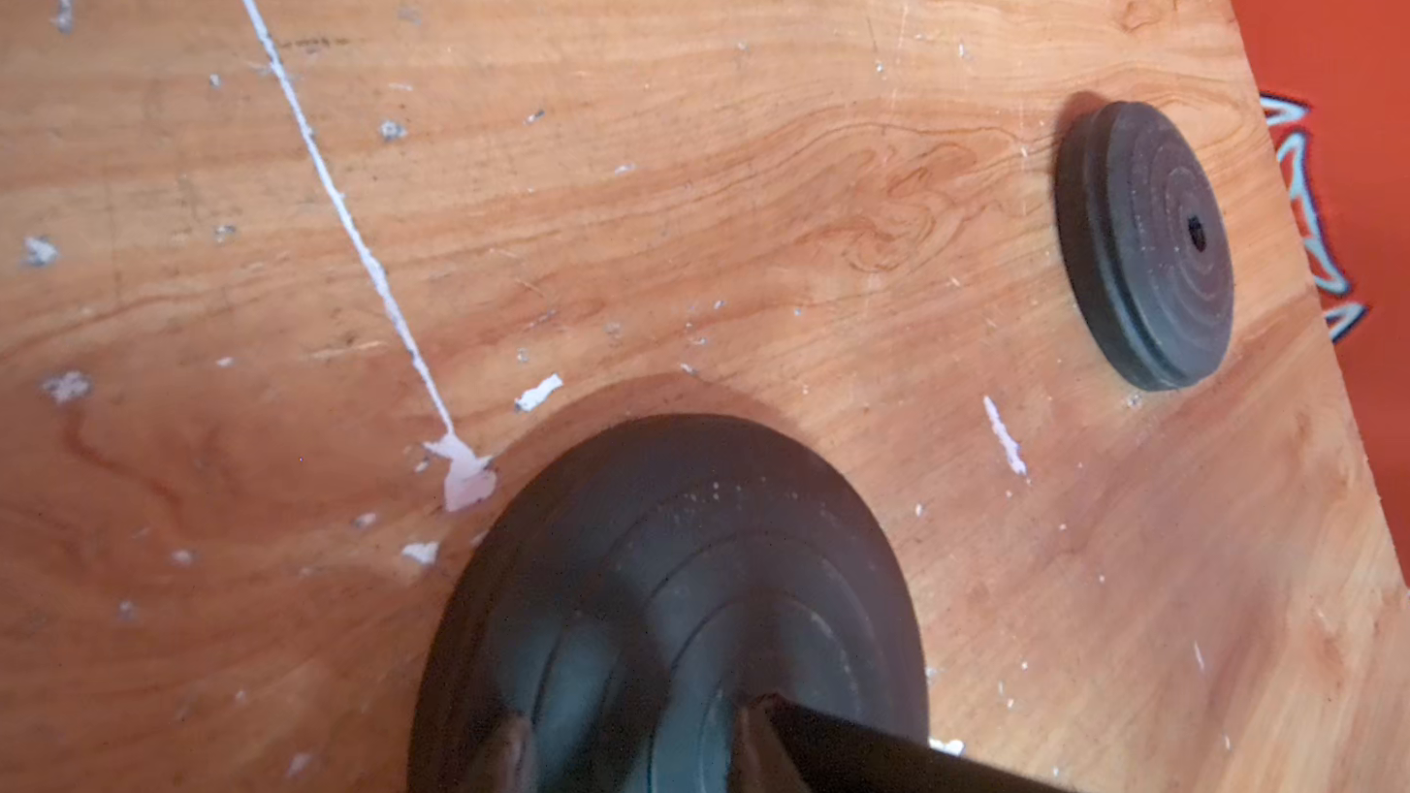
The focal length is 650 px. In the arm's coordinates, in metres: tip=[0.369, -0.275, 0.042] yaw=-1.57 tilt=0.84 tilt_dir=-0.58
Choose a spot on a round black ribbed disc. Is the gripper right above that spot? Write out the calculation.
Round black ribbed disc: at (669, 615)
Going straight down, the gripper lands at: (595, 727)
Offset right in the image ~ 0.013 m
Offset up in the image ~ 0.015 m
Image right, in the arm's axes = (cos(yaw), sin(yaw)) = (cos(-1.57), sin(-1.57)) = (0.001, -1.000)
Image up, in the arm's axes = (-sin(yaw), cos(yaw)) = (1.000, 0.001)
Move = offset right * image right + offset up * image up = 0.013 * (0.001, -1.000) + 0.015 * (1.000, 0.001) = (0.015, -0.013) m
Target = tip + move = (0.369, -0.275) + (0.015, -0.013) = (0.384, -0.288) m
Distance to move = sqrt(0.015**2 + (-0.013)**2) = 0.01985 m
Lined up (within 0.02 m)? 0.01985 < 0.02, so yes
